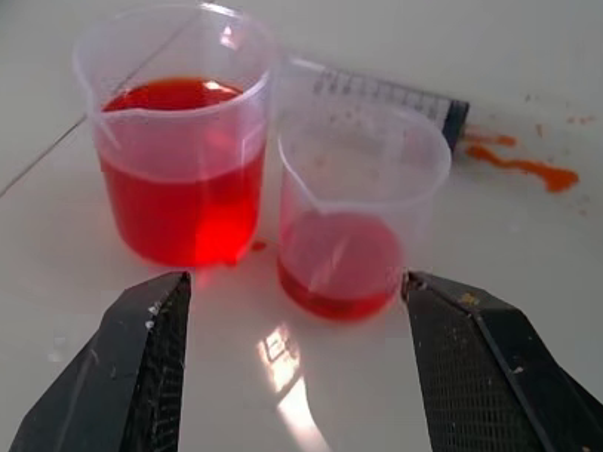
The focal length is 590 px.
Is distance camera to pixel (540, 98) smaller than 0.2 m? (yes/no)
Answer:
no
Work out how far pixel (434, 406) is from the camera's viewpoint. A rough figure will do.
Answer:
It's roughly 9 cm from the lens.
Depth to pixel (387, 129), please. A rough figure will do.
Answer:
It's 29 cm away.
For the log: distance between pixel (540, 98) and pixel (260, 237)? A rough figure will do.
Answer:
About 25 cm.
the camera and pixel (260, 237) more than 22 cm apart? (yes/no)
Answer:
yes
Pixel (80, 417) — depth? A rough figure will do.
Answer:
6 cm from the camera.
